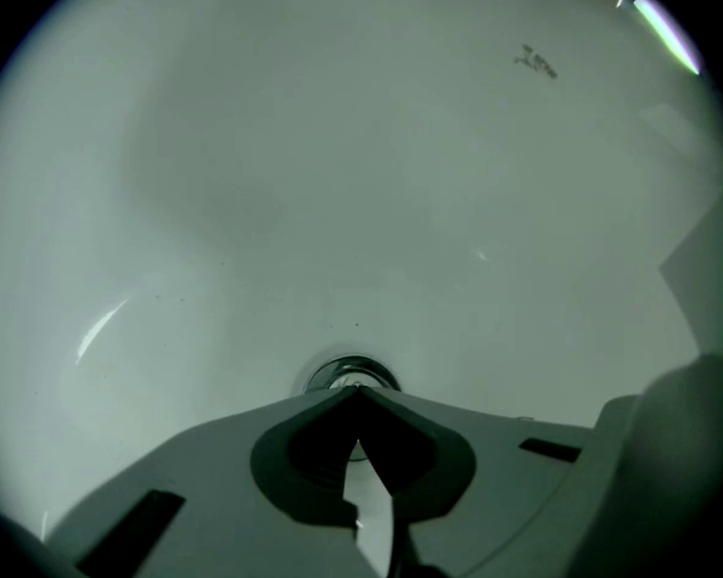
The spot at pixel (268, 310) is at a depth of 7 in.
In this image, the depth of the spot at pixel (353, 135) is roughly 8 in.
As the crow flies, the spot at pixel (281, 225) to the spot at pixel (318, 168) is 3 in.
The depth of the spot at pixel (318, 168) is 8 in.
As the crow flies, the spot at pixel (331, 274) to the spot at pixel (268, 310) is 3 in.
